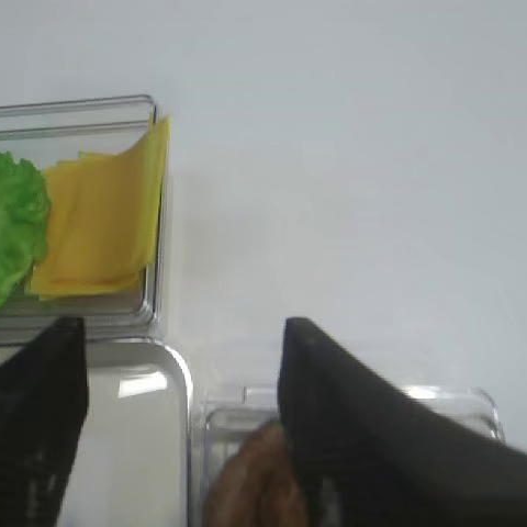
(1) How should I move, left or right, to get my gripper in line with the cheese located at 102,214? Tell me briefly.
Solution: Relative to the gripper, the cheese located at 102,214 is on the left.
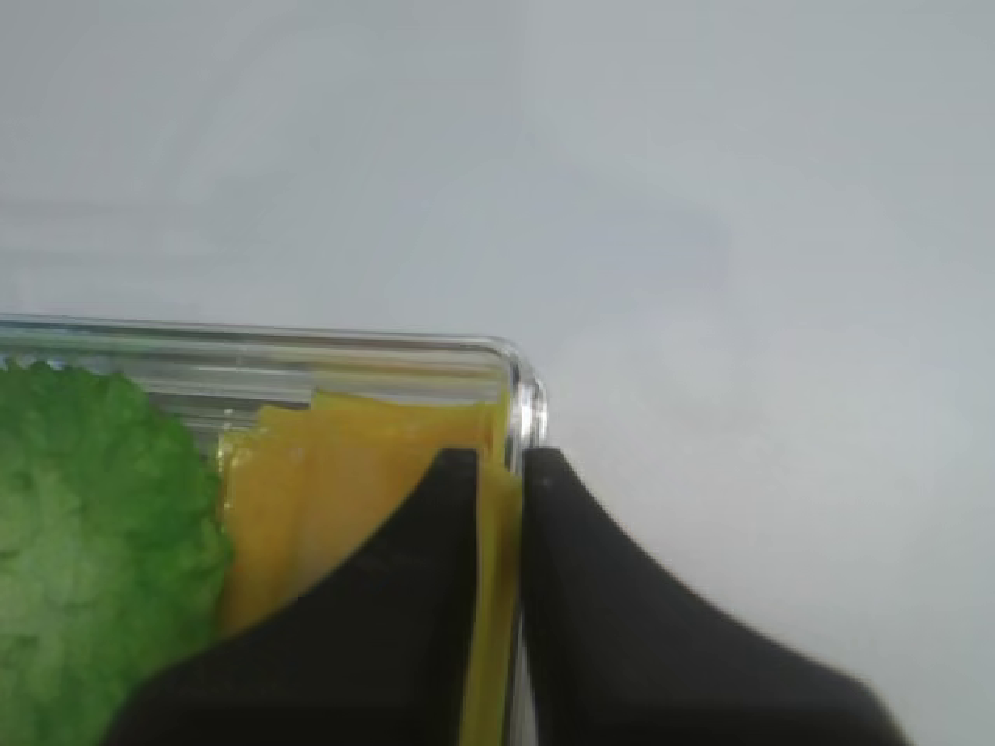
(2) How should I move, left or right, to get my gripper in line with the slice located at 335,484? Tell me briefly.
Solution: Relative to the gripper, the slice located at 335,484 is on the left.
